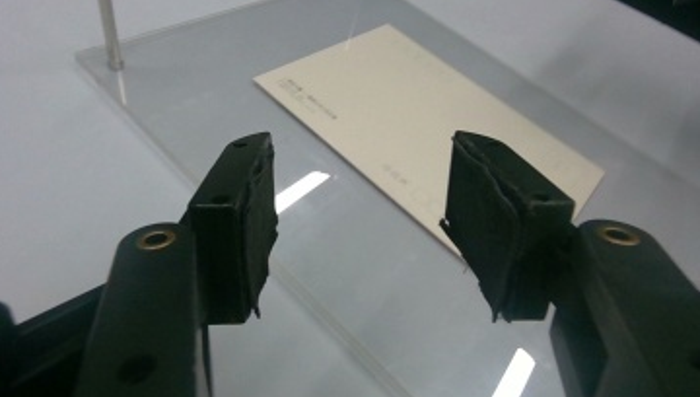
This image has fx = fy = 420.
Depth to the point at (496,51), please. approx. 34.2 centimeters
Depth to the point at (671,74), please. approx. 39.8 centimeters
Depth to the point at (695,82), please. approx. 39.7 centimeters
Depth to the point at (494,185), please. approx. 9.0 centimeters
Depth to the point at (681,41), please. approx. 45.7 centimeters
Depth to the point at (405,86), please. approx. 27.9 centimeters
